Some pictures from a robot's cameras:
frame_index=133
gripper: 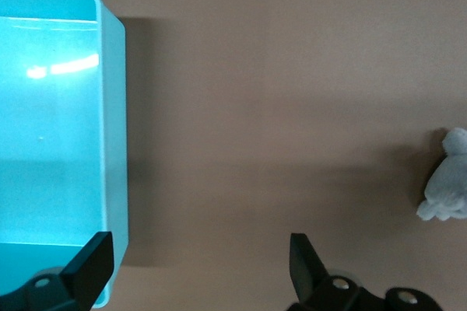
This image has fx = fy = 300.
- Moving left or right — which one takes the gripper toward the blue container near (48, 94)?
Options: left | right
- left
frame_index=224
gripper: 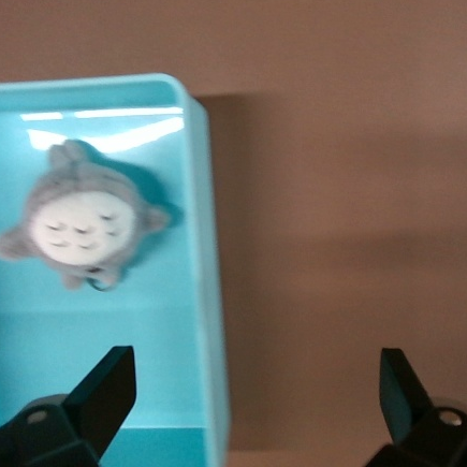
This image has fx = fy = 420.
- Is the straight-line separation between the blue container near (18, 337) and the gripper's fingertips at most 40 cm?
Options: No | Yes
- Yes
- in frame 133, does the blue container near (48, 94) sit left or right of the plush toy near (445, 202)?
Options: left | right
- left
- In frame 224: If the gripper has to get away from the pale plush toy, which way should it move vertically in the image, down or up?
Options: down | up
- down
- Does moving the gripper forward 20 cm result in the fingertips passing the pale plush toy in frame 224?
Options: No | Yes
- Yes
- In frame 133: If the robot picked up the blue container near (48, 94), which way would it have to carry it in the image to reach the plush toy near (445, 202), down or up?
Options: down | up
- down
